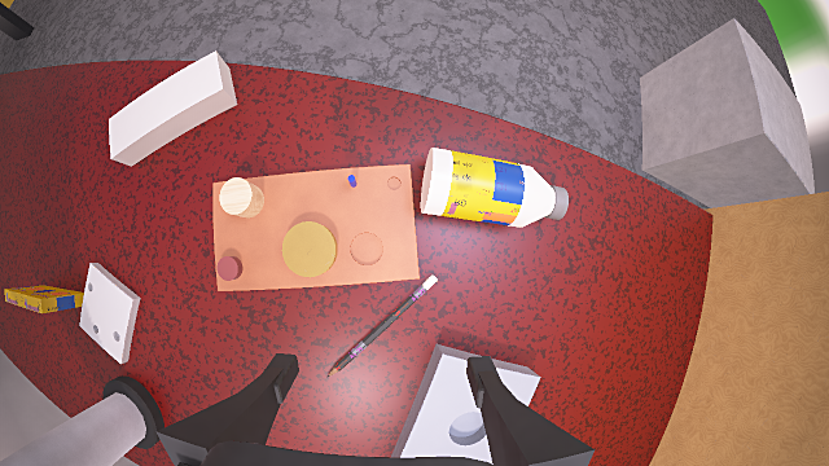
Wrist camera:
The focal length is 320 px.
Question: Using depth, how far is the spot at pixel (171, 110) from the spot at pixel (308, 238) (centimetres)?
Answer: 18.8 centimeters.

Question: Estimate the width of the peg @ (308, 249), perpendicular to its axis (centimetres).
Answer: 4.5 centimeters.

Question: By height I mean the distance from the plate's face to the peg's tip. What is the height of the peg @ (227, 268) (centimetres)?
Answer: 1.1 centimeters.

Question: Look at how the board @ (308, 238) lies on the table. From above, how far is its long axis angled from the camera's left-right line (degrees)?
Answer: 5°.

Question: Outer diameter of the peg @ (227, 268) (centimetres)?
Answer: 2.1 centimeters.

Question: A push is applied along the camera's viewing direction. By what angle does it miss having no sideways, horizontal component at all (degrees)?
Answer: 7°.

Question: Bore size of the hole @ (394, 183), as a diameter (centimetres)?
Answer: 1.2 centimeters.

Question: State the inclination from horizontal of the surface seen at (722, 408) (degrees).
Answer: 90°.

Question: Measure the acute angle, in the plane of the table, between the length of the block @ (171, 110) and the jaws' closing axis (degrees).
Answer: 22°.

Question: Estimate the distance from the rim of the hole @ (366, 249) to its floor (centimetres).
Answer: 0.4 centimeters.

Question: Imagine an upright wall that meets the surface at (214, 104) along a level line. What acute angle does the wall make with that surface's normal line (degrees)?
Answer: 90°.

